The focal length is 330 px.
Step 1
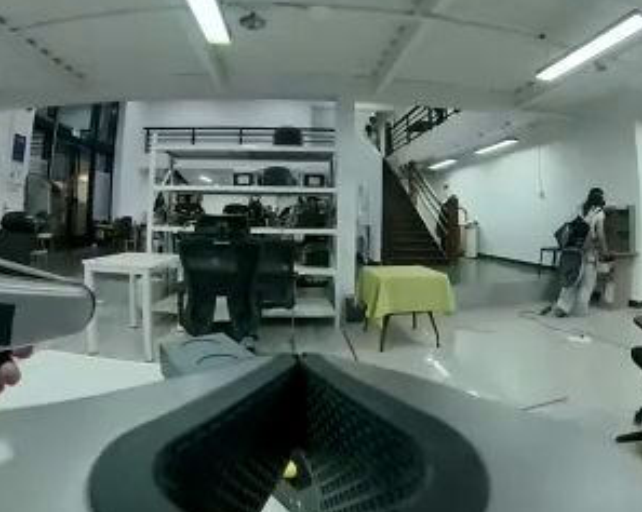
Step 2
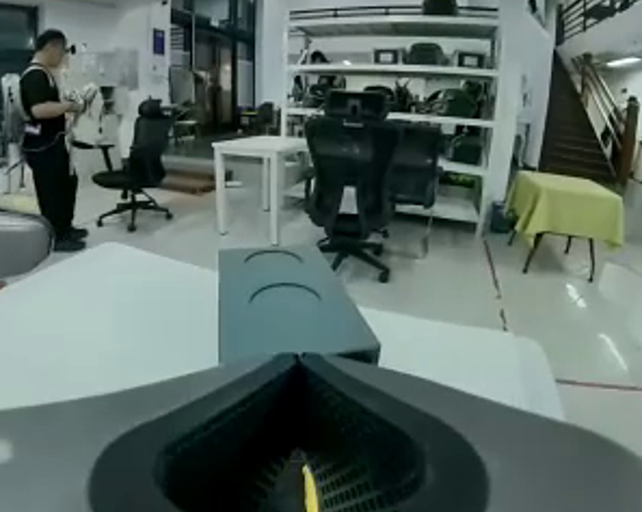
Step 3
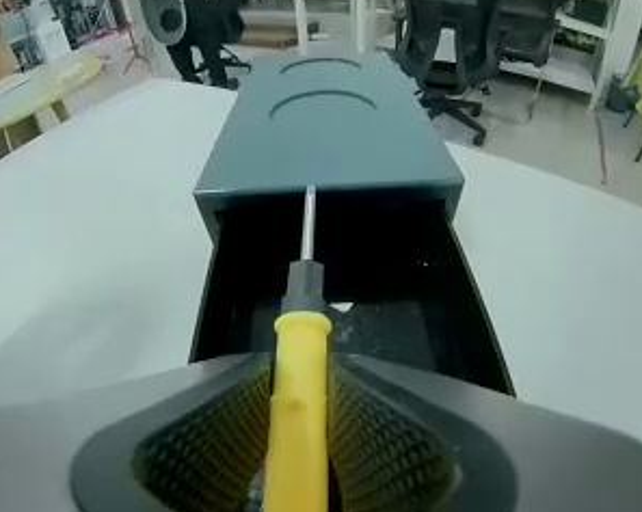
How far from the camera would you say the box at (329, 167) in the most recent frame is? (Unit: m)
0.18
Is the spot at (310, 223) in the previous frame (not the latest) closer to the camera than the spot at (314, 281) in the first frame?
yes
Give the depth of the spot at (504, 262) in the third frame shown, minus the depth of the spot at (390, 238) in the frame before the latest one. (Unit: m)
-2.55
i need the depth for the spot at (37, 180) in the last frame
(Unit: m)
0.33
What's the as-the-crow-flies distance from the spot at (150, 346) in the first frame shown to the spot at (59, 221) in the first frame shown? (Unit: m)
4.40
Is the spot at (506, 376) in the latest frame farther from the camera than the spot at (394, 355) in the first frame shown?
no
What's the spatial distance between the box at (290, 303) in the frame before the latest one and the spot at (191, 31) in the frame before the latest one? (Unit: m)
6.82
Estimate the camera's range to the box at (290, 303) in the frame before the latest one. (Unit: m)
0.38
